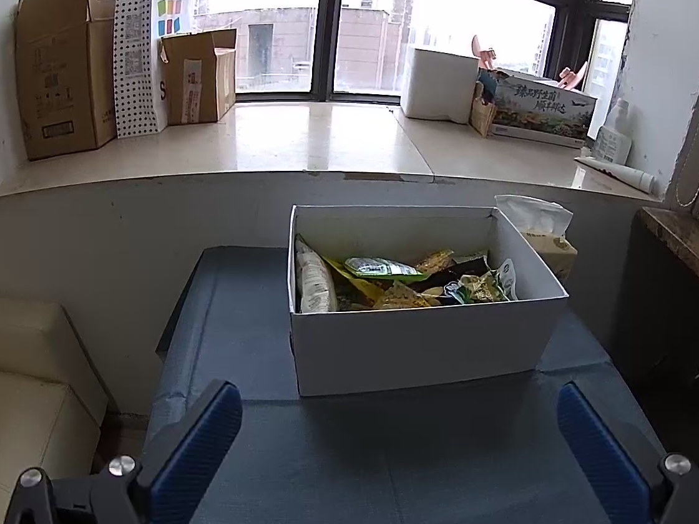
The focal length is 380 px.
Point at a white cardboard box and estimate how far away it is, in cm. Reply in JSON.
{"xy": [344, 353], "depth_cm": 35.6}
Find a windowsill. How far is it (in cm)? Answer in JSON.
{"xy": [354, 142], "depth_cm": 69.2}
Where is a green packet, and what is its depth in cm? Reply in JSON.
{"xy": [362, 266], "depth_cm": 43.9}
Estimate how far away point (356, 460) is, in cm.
33.5
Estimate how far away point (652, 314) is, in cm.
95.2
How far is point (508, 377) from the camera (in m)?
0.441
